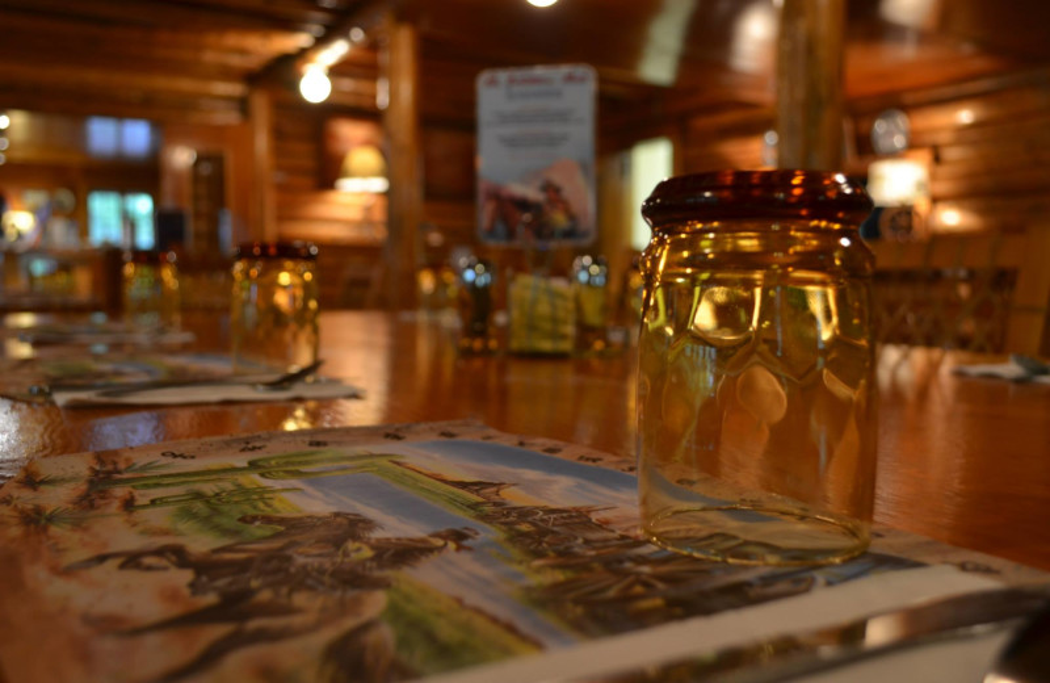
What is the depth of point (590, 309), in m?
1.451
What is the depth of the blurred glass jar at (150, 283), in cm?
211.9
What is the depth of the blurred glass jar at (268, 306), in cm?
109.3
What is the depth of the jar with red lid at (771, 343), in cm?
40.2
